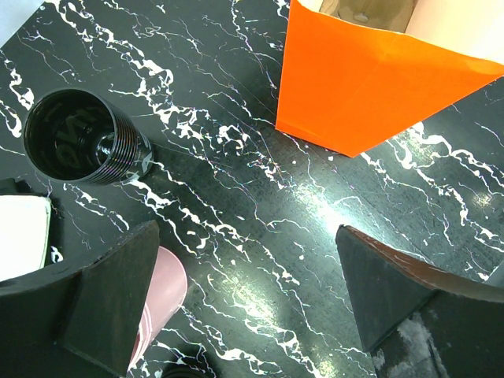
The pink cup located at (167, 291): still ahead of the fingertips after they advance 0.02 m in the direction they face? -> Yes.
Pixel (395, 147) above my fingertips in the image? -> Yes.
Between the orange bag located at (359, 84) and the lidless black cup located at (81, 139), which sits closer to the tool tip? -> The orange bag.
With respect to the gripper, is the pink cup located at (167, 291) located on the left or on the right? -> Left.
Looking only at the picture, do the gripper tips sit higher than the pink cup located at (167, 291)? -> Yes.
